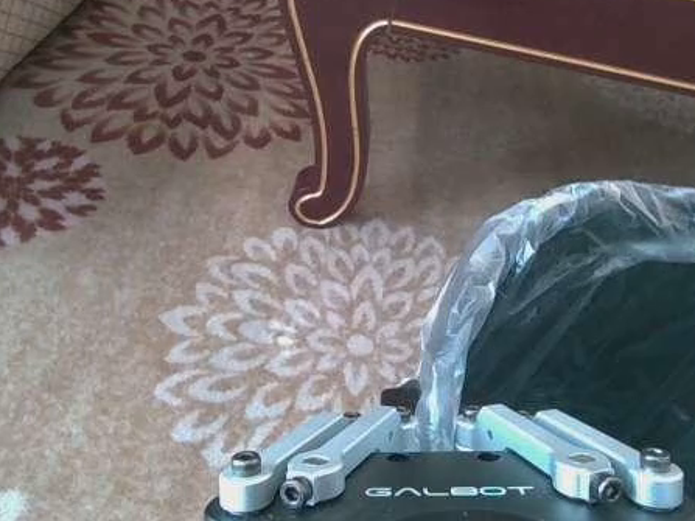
the spot at pixel 126,361 camera distance: 680 millimetres.
direct distance the spot at pixel 126,361–the spot at pixel 675,140: 1081 millimetres.
depth of the spot at pixel 251,216: 858 millimetres.
the spot at pixel 563,103 z-depth: 1205 millimetres.
Distance (the spot at pixel 251,216, the spot at pixel 563,103): 714 millimetres.
the spot at pixel 201,178 z distance from camera: 900 millimetres.
depth of the spot at pixel 675,140: 1175 millimetres.
